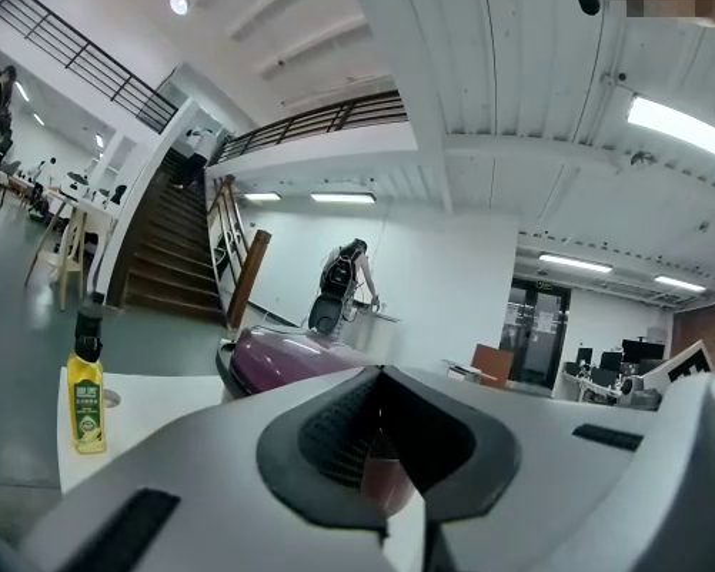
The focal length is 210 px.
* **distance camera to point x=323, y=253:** 379 cm
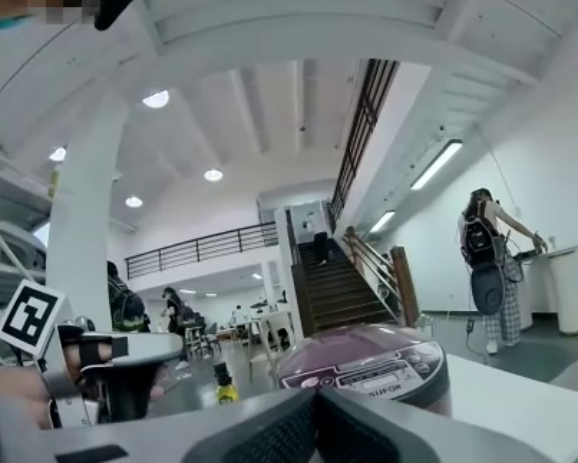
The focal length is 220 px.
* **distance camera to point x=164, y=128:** 594 cm
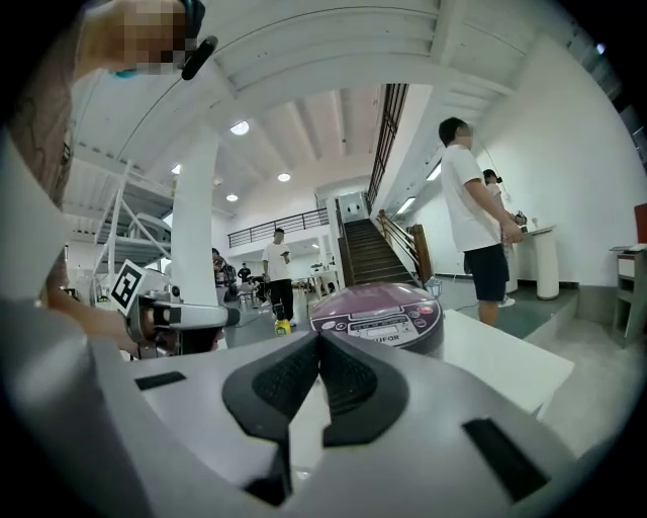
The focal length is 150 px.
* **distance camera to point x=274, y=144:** 549 cm
